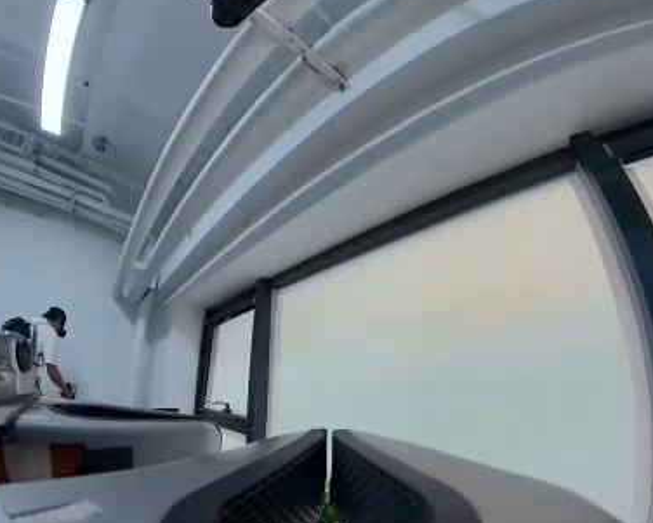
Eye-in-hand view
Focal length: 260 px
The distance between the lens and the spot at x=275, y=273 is 152cm.
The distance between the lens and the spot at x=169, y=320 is 198cm.
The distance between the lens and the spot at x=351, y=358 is 100cm.
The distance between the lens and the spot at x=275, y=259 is 137cm.
